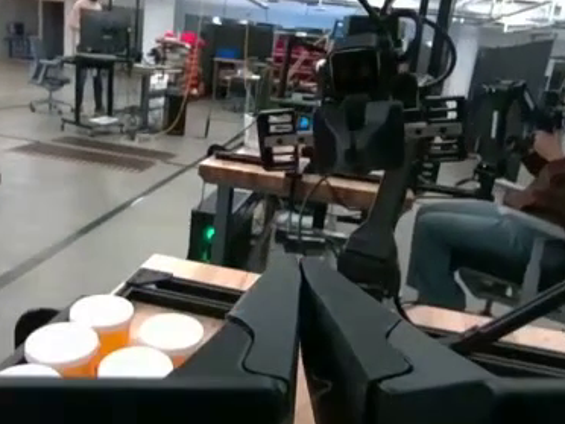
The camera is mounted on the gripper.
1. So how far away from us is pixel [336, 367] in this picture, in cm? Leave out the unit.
7
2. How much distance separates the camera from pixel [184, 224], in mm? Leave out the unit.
3602
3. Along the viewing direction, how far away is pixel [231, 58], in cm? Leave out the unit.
548
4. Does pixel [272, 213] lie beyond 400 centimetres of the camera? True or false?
False
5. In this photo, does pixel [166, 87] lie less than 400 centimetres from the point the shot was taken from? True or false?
False
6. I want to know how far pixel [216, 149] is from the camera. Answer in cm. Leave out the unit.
205
